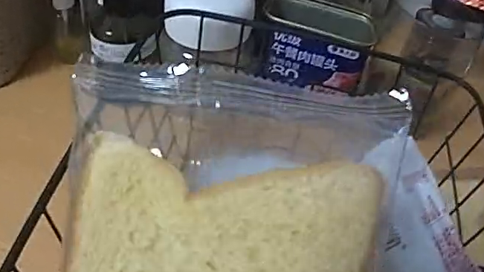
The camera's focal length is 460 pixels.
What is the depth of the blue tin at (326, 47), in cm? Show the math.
Real size ≈ 8.0 cm
Opposite edges: (270, 32), (367, 58)
Apparent size = √((367 - 270)² + (58 - 32)²) = 100 px
Depth = focal length · real size / apparent size = 460 · 8.0 / 100 = 36.8 cm
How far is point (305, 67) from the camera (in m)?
0.363
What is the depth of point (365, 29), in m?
0.353
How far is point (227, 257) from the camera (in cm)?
10.0
